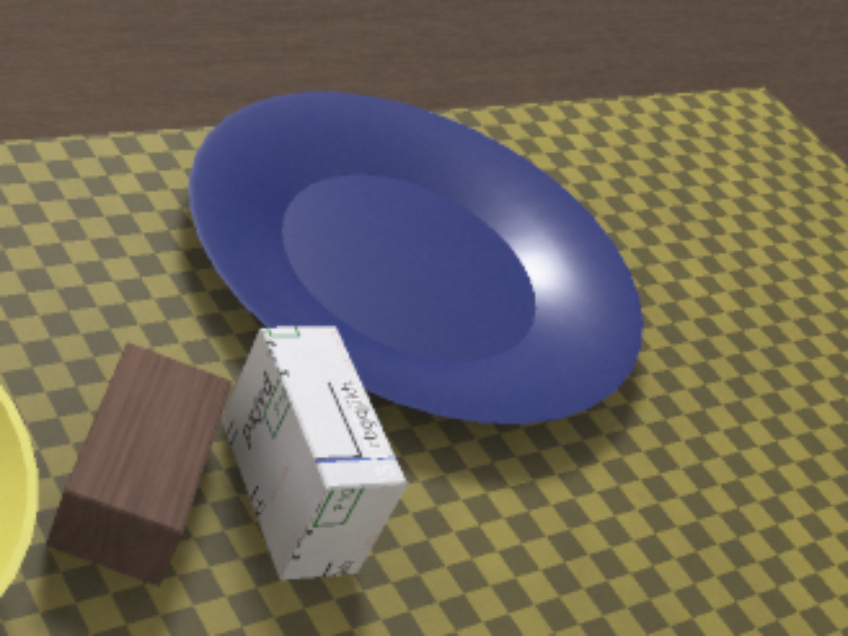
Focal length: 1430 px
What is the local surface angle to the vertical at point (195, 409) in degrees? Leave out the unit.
90
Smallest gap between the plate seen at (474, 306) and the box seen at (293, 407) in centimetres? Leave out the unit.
1.3
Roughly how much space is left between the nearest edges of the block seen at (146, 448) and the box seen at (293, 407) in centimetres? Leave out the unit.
0.5
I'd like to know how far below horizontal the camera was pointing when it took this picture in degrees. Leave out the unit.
38
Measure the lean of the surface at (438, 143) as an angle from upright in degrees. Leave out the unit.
76
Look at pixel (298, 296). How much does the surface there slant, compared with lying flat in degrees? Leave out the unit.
19
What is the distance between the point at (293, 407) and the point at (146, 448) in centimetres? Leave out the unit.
4.6
